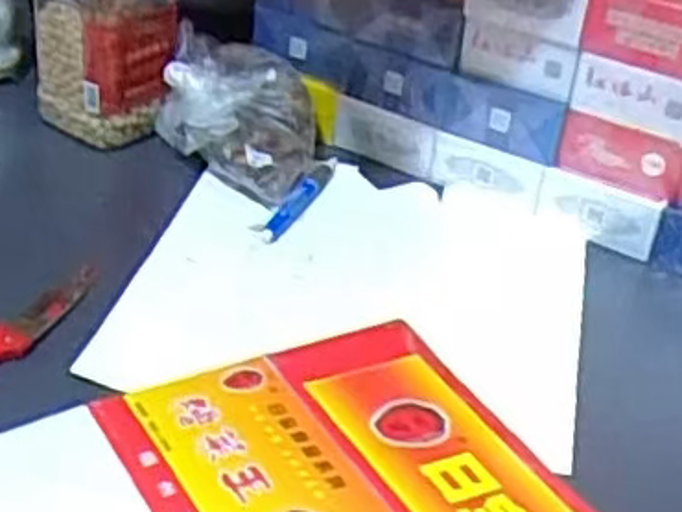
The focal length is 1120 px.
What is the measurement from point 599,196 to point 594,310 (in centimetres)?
9.6

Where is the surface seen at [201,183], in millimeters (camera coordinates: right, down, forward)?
(-110, -57, 876)

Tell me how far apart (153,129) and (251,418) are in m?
0.34

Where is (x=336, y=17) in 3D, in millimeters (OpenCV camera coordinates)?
(-4, -191, 895)

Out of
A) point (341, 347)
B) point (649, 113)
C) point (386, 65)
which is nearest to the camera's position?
point (341, 347)

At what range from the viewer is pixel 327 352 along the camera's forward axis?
2.231 ft

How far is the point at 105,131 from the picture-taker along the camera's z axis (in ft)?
2.92

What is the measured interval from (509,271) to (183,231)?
0.27 meters

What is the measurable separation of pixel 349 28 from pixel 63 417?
42.1 centimetres

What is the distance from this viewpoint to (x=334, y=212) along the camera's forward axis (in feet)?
2.96

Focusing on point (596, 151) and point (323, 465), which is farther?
point (596, 151)

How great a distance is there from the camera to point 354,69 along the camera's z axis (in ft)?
2.95

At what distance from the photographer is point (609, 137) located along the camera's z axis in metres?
0.81

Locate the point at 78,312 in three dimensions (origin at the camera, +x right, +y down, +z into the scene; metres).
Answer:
(-0.170, 0.036, 0.717)

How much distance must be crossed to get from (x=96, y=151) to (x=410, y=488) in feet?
1.44

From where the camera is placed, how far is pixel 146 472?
0.58 m

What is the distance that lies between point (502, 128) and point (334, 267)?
18.7cm

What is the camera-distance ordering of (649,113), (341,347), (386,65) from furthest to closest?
(386,65) > (649,113) > (341,347)

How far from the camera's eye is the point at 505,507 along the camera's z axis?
1.941 feet

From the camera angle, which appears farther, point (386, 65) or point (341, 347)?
point (386, 65)

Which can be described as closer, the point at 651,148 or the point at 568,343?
the point at 651,148

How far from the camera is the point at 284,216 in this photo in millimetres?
805

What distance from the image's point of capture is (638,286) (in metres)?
0.81
